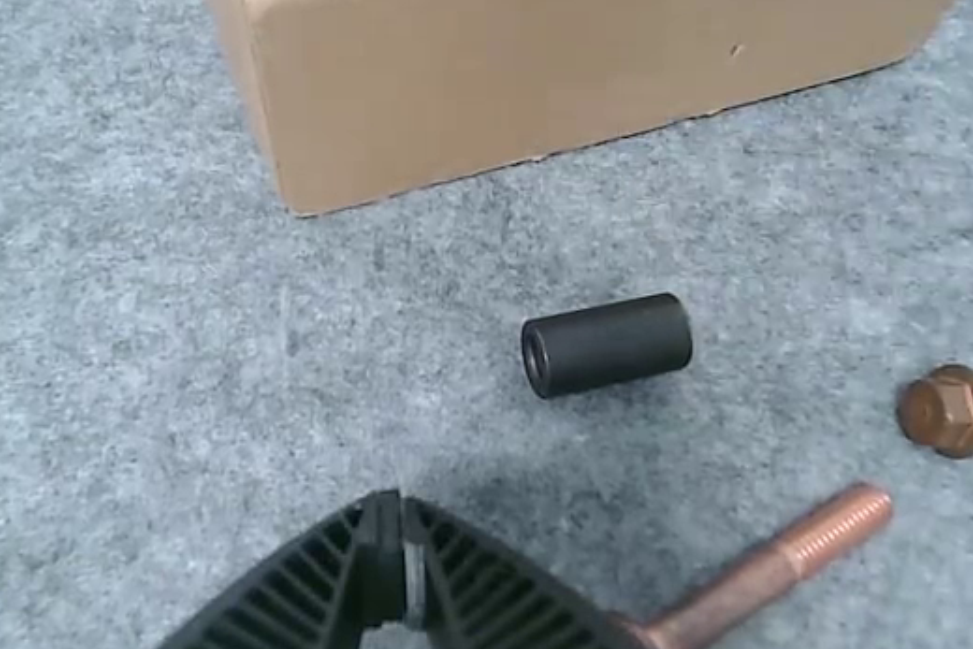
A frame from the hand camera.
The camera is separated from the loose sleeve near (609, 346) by 18.2 cm.
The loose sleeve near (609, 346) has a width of 1.8 cm.
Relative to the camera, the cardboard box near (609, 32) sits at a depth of 19.1 cm.
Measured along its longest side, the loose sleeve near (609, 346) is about 3.7 cm.
